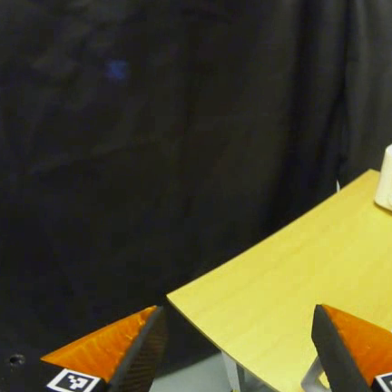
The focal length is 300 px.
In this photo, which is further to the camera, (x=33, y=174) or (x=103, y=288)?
(x=103, y=288)

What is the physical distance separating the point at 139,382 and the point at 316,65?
0.86 m

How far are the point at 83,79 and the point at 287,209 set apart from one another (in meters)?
0.67

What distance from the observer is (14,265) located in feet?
1.54

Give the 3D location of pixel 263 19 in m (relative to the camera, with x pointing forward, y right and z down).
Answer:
(0.536, 0.137, -0.459)

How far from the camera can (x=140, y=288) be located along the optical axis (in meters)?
0.64

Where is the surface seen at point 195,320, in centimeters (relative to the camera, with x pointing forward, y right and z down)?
(40.2, -0.7, 21.3)

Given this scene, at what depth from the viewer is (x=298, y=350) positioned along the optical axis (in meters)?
0.33

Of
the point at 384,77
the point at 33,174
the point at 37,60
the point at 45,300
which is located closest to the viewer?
the point at 37,60

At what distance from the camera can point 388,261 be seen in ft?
1.46

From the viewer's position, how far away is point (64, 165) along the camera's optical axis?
463 mm

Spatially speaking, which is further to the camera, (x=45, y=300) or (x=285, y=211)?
(x=285, y=211)

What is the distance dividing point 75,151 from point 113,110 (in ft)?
0.33

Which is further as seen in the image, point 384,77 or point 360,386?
point 384,77

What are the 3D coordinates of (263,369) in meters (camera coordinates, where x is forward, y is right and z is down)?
(0.310, 0.078, 0.261)

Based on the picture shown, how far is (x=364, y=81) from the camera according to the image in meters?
0.71

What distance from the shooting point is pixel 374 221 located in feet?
1.85

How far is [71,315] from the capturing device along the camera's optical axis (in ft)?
1.87

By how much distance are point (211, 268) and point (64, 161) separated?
46.6cm

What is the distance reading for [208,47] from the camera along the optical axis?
509 millimetres

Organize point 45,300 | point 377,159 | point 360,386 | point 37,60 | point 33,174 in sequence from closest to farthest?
point 360,386
point 37,60
point 33,174
point 45,300
point 377,159

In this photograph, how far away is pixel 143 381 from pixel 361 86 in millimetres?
939

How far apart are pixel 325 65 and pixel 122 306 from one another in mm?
900
